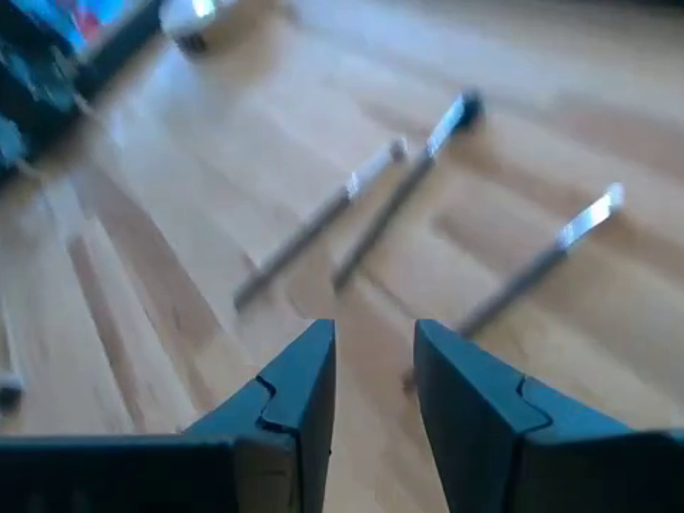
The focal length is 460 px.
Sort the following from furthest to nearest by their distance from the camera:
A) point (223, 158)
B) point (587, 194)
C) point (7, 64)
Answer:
point (7, 64)
point (223, 158)
point (587, 194)

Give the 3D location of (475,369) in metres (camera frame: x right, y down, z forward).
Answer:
(0.022, 0.019, 0.078)

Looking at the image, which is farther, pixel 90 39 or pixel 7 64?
pixel 90 39

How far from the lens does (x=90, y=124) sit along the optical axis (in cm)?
55.6

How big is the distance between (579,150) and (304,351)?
22.9 centimetres

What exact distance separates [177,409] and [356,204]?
176 mm

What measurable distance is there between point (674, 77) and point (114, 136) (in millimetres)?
510

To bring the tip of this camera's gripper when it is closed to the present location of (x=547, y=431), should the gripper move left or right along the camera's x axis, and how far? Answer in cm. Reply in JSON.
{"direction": "right", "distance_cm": 1.7}

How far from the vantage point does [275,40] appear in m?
0.453

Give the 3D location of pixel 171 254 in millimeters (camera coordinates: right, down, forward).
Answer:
(-137, -2, 368)

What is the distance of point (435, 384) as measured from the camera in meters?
0.089

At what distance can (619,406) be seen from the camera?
7.50 inches

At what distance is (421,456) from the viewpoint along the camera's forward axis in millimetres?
215

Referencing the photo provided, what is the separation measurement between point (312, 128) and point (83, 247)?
0.251 metres

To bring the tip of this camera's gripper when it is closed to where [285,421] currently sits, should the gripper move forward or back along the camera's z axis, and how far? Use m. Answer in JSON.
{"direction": "back", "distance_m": 0.049}

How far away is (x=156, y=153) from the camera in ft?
1.489

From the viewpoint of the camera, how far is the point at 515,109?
0.935 feet

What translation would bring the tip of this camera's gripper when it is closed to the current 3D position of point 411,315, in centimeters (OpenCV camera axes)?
(2.8, 1.3, 14.2)

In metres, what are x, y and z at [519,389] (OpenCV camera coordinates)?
(0.027, 0.020, 0.071)

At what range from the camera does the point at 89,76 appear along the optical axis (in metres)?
0.586

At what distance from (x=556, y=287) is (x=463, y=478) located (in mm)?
171

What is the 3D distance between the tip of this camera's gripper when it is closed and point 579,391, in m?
0.136

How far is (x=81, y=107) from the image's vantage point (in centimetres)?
57.4

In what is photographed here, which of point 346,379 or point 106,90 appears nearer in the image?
point 346,379

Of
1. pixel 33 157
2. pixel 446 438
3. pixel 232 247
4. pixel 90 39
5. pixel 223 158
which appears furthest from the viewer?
pixel 90 39

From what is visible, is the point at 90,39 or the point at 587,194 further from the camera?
the point at 90,39

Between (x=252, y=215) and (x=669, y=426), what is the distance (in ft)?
0.897
